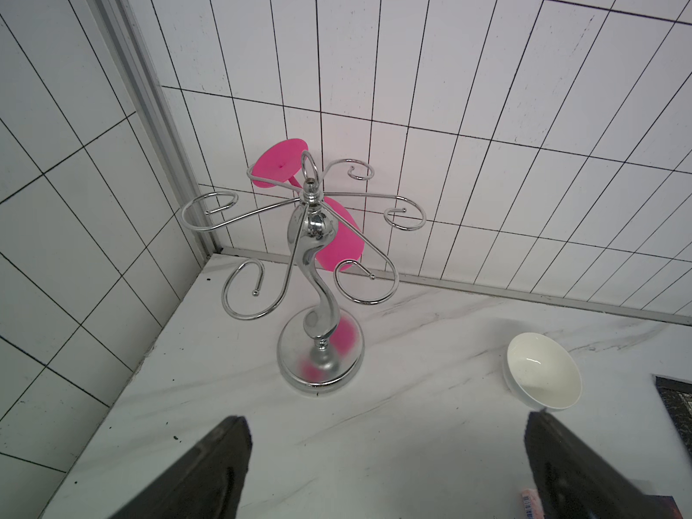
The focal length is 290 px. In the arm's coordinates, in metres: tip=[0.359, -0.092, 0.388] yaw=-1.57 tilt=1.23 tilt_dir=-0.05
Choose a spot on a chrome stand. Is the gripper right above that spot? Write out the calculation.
Chrome stand: pixel (320, 341)
Spot straight below the gripper: below the image
Error right in the image ≈ -0.045 m
Error up in the image ≈ 0.211 m
Image right, in the arm's axes = (cos(yaw), sin(yaw)) = (cos(-1.57), sin(-1.57)) = (0.001, -1.000)
Image up, in the arm's axes = (-sin(yaw), cos(yaw)) = (1.000, 0.001)
Move = error right · image right + error up · image up = -0.045 · (0.001, -1.000) + 0.211 · (1.000, 0.001) = (0.211, 0.045) m
New position = tip + move = (0.359, -0.092) + (0.211, 0.045) = (0.570, -0.047) m
Length of the move = √(0.211² + 0.045²) = 0.216 m
Lined up (within 0.02 m)? 0.216 ≥ 0.02, so no
